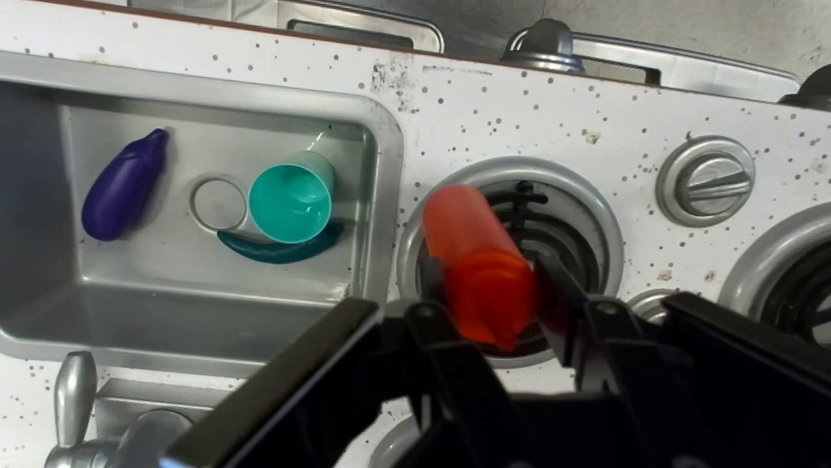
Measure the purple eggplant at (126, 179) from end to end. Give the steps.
True span ≈ 8.1 cm
Edge pixels: (98, 240), (148, 134)
Span in the image = sqrt((148 - 98)^2 + (240 - 134)^2) = 117 px
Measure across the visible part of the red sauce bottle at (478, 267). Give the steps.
True span ≈ 2.8 cm
Edge pixels: (443, 280), (520, 253)
Span in the image = sqrt((520 - 443)^2 + (280 - 253)^2) = 82 px
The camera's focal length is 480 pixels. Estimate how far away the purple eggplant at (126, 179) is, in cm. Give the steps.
Distance from the camera = focal length * true span / span in the image = 480 * 8.1 / 117 = 33.2 cm
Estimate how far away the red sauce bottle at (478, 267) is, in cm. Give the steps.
Distance from the camera = focal length * true span / span in the image = 480 * 2.8 / 82 = 16.4 cm
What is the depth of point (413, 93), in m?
0.256
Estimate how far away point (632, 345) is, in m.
0.103
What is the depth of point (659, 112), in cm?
25.8
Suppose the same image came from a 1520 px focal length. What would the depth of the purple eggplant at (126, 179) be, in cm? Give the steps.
Distance from the camera = focal length * true span / span in the image = 1520 * 8.1 / 117 = 105.2 cm
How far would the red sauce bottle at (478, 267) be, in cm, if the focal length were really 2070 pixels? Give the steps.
Distance from the camera = focal length * true span / span in the image = 2070 * 2.8 / 82 = 70.7 cm
